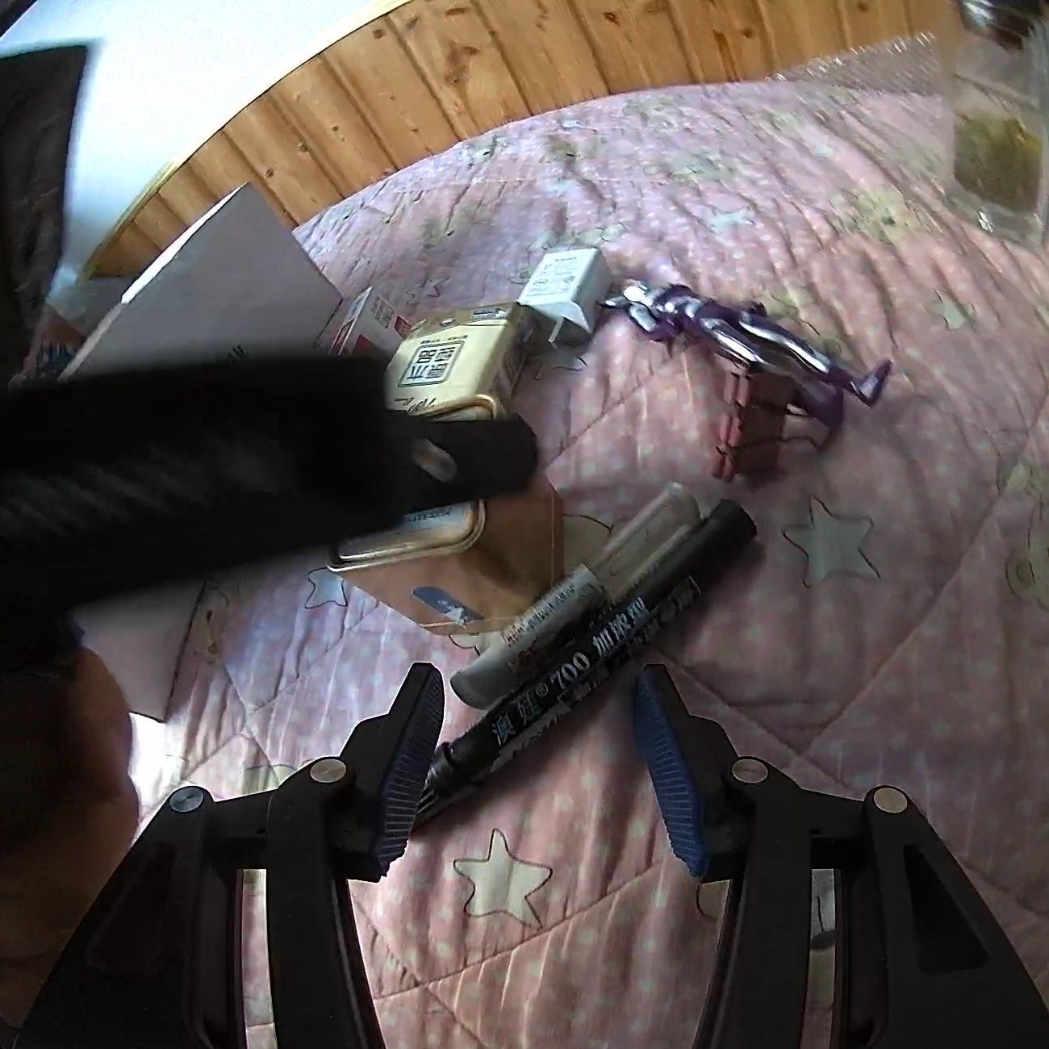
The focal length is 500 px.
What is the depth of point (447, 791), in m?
0.119
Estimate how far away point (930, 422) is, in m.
0.119
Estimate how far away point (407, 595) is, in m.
0.127
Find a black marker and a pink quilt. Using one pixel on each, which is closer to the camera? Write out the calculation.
Black marker: pixel (628, 624), depth ≈ 12.0 cm
Pink quilt: pixel (956, 620), depth ≈ 9.5 cm
Compare the depths: 9.5 < 12.0
Answer: pink quilt
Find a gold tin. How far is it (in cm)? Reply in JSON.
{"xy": [467, 566], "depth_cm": 11.2}
